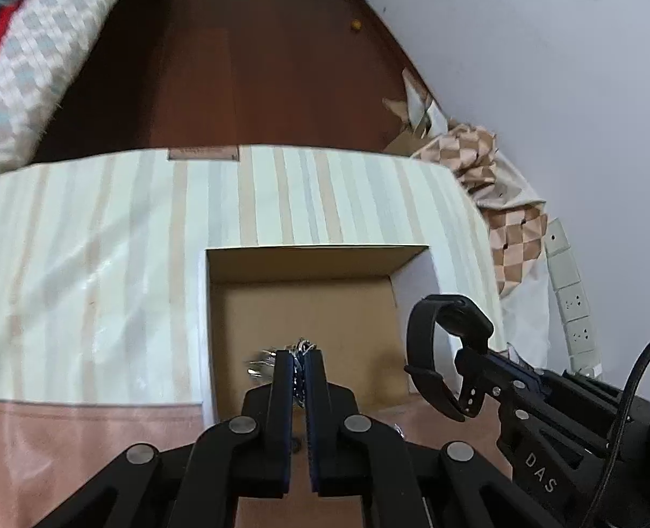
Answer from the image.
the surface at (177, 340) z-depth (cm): 23.2
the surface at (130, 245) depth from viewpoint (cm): 24.5
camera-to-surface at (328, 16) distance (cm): 127.6
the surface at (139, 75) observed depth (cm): 84.9
